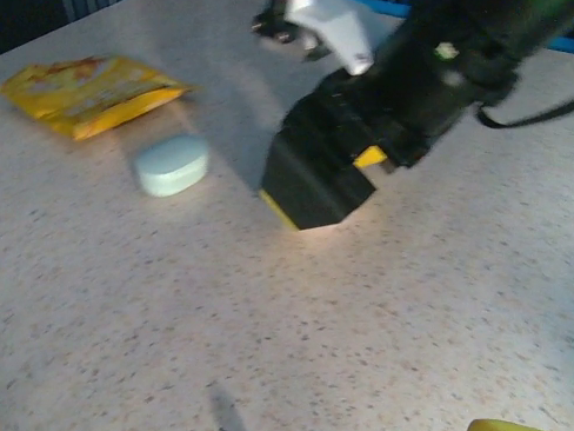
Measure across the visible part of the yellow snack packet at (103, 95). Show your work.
Physical size ≈ 15.2 cm
Opposite edges: (19, 107), (184, 84)
Size in the image = √((184 − 19)² + (107 − 84)²) = 167 px
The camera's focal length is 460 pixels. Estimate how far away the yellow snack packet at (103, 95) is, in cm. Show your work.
Distance from the camera = focal length × physical size / size in the image = 460 × 15.2 / 167 = 41.9 cm
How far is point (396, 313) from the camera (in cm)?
27.2
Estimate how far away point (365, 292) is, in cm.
28.3
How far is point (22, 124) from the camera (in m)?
0.422
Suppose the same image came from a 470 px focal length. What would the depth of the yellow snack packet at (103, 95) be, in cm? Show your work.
Distance from the camera = focal length × physical size / size in the image = 470 × 15.2 / 167 = 42.8 cm
